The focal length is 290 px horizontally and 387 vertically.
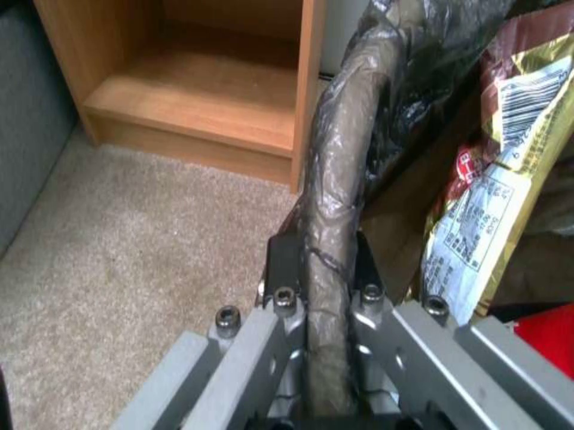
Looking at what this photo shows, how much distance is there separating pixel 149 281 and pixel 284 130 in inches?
11.02

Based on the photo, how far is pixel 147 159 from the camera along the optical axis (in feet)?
1.768

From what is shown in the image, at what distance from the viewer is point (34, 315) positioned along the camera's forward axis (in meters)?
0.378

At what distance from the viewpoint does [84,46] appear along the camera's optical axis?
1.612 feet

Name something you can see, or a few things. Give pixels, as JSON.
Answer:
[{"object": "yellow snack wrapper", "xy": [490, 197]}]

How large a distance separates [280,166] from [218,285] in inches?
7.51

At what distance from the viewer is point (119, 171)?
20.40 inches

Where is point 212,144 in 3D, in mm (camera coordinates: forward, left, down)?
(514, 132, -96)

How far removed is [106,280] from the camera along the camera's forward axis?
0.409m

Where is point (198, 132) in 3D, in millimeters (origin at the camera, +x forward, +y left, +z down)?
(497, 152, -107)

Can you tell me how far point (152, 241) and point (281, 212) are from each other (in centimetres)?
20.6

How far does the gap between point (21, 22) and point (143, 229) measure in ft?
0.939

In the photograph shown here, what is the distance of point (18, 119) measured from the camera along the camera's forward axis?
1.403 ft

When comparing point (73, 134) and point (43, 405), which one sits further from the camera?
point (73, 134)

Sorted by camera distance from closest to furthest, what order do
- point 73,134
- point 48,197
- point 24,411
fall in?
1. point 24,411
2. point 48,197
3. point 73,134

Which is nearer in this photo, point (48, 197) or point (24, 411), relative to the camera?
point (24, 411)

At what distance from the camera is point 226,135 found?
1.609 feet

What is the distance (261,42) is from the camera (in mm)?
664
